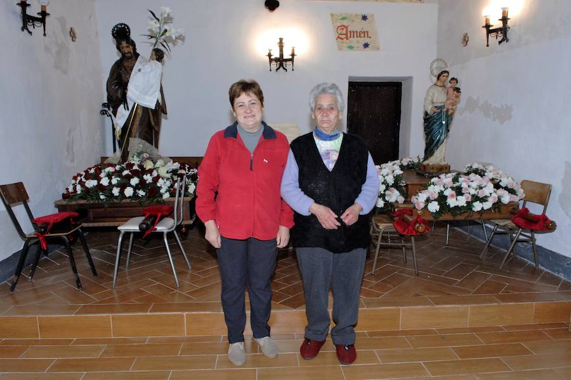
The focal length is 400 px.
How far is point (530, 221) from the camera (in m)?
3.63
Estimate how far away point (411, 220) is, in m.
3.45
